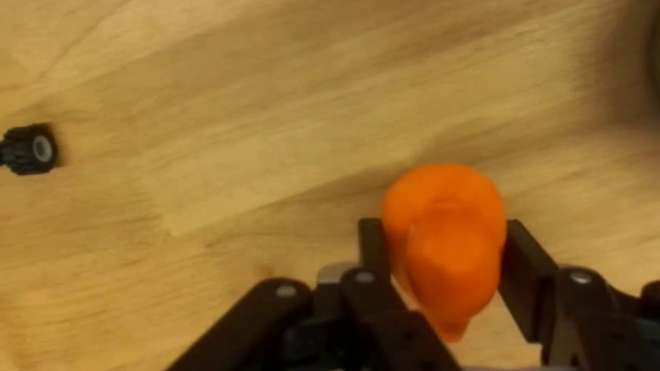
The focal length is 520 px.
So how far away from us is the spot at <1, 92> in this picture? Answer: around 23.2 cm
So how far away from us is the spot at <584, 207> in this picture? Answer: around 22.8 cm
So how far away from us is the spot at <82, 85> in this picture? Answer: around 22.8 cm
